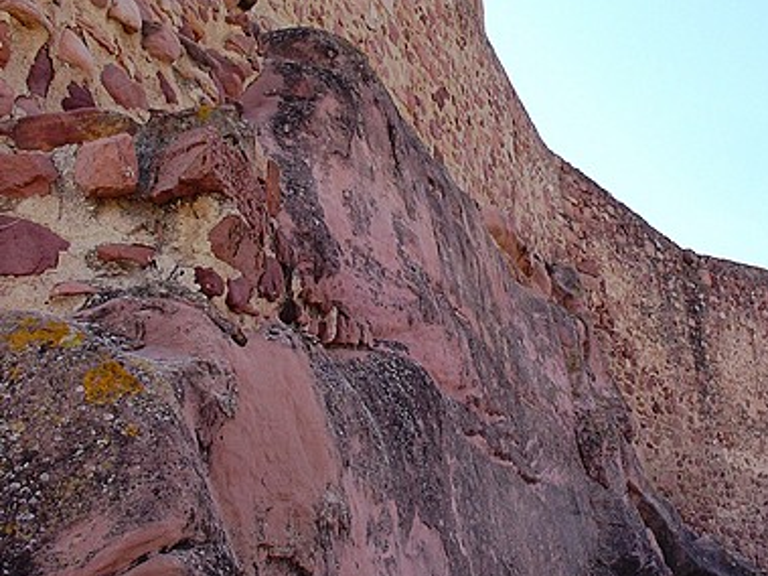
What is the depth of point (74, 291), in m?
1.774
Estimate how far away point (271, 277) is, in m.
2.117
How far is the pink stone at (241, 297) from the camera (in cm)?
194.7
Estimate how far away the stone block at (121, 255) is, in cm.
184.4
